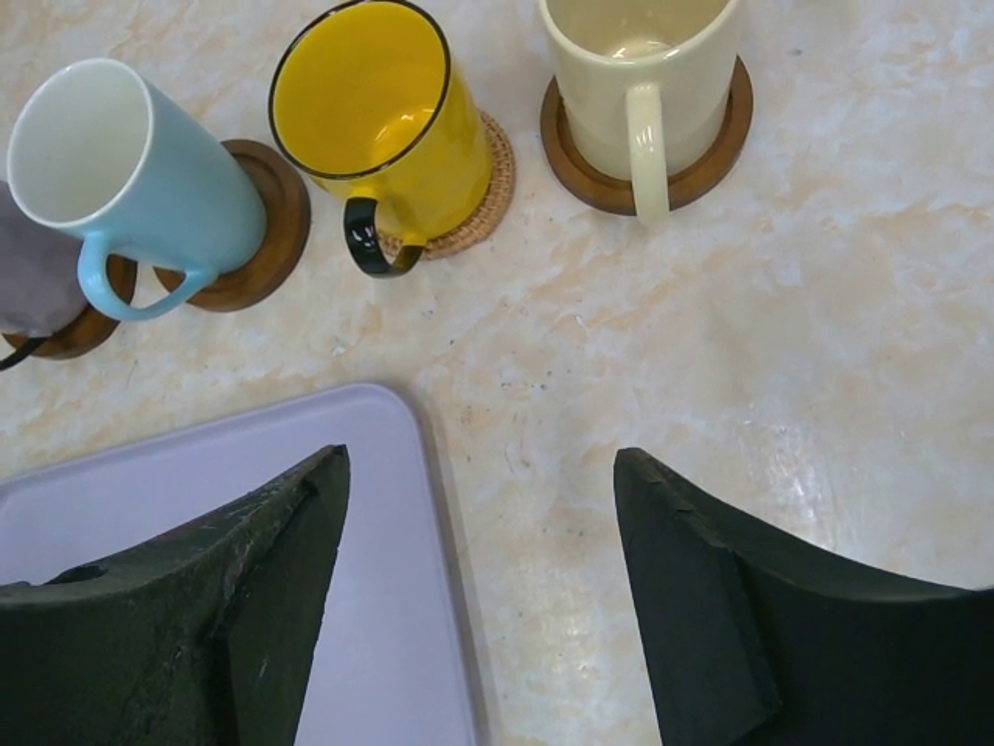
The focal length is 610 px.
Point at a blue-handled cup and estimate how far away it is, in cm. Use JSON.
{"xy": [112, 167], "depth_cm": 31.0}
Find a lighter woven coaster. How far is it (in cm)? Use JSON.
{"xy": [491, 210], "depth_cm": 33.3}
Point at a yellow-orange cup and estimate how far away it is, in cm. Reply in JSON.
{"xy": [375, 115], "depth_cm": 33.3}
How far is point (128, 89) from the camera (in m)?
0.280
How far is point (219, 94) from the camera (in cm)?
40.2
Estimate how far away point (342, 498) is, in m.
0.146
